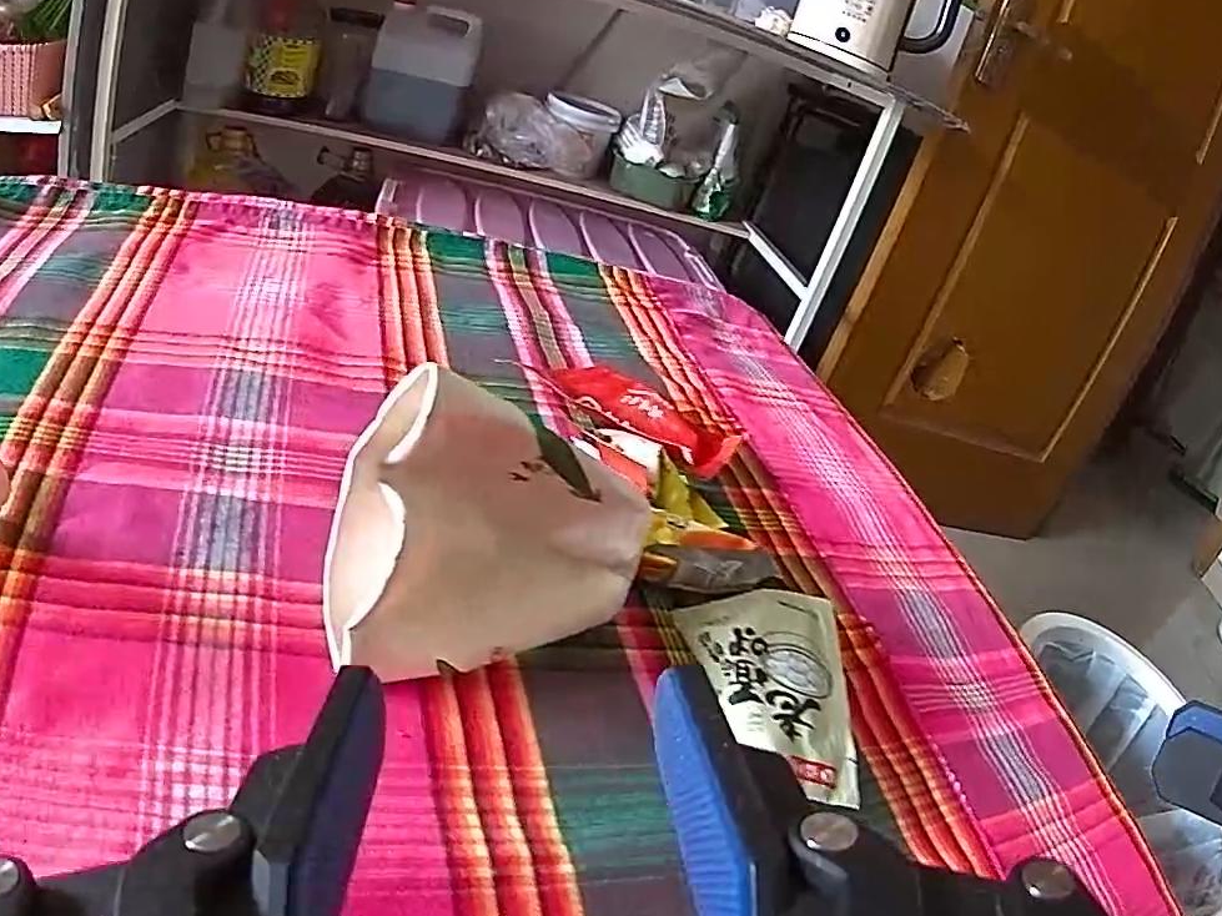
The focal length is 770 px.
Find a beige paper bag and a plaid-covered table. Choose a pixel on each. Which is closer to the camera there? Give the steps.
Beige paper bag: at (476, 548), depth: about 20.7 cm
Plaid-covered table: at (127, 701), depth: about 17.0 cm
Depths: 17.0 < 20.7
Closer to the camera: plaid-covered table
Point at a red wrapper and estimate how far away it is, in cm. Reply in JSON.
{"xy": [640, 411], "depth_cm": 33.2}
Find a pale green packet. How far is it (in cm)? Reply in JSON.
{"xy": [778, 675], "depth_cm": 21.2}
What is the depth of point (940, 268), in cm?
106.7
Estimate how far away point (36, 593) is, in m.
0.185
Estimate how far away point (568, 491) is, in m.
0.210
